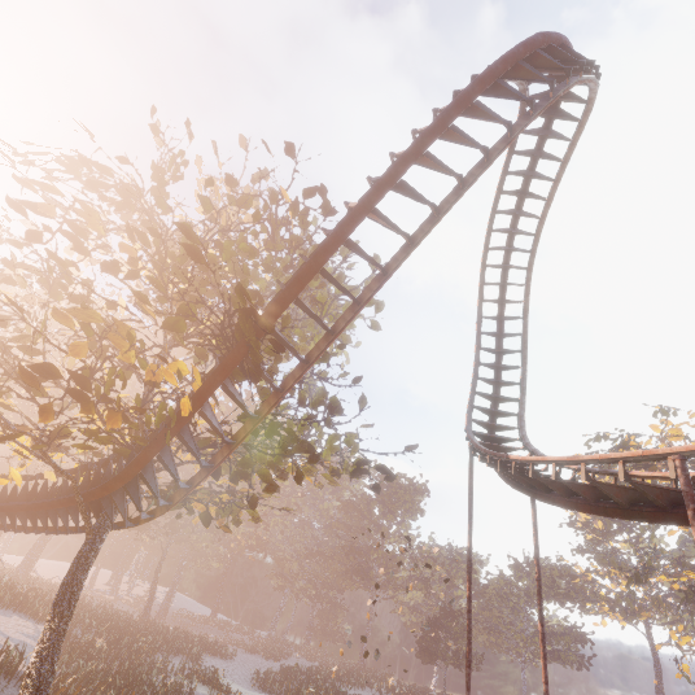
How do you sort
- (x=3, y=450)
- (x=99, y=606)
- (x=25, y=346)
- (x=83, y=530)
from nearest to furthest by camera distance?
(x=25, y=346) < (x=83, y=530) < (x=99, y=606) < (x=3, y=450)

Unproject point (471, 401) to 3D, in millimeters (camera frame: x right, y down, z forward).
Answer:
(5443, 2384, 18189)

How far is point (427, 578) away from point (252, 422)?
54.1 metres

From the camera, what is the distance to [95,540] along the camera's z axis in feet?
39.1

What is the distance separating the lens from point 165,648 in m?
35.8

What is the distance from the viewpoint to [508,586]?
5909cm

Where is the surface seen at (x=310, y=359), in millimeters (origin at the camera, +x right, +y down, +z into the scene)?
(-863, 300, 9717)

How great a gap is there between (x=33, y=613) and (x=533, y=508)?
33491mm

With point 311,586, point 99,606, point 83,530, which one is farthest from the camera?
point 311,586

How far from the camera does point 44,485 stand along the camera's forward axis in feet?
51.6

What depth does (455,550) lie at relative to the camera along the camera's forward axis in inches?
2700

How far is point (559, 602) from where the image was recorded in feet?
173

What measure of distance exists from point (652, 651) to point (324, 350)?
225 feet

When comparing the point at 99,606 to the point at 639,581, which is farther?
the point at 99,606

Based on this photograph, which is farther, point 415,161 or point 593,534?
point 593,534

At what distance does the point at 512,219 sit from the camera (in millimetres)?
19493

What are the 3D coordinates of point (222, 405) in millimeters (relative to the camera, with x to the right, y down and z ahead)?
(-18734, 8717, 61848)

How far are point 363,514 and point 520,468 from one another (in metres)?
52.8

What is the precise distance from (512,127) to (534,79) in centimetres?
147

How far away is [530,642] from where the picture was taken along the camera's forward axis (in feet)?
187

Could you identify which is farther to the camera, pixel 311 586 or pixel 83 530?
pixel 311 586

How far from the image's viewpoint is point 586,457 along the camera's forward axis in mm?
8467

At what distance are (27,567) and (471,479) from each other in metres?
56.3
